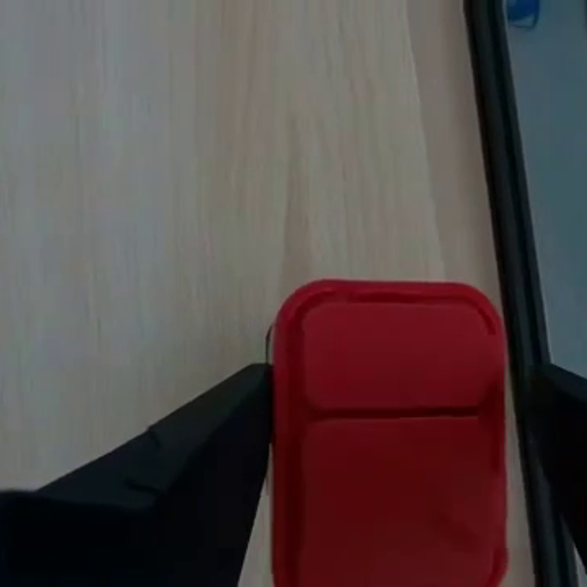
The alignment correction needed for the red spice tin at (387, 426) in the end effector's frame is 4 mm left and 5 mm down.
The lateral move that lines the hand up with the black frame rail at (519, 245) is 95 mm right.
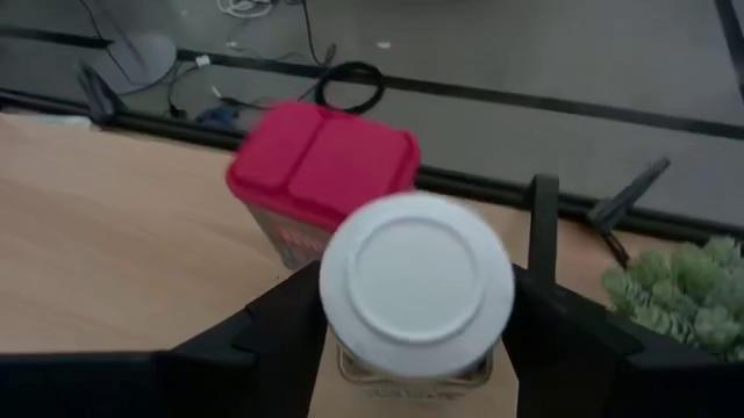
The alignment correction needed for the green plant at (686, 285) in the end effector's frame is 177 mm right and 67 mm down.
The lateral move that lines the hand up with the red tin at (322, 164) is 30 mm left.
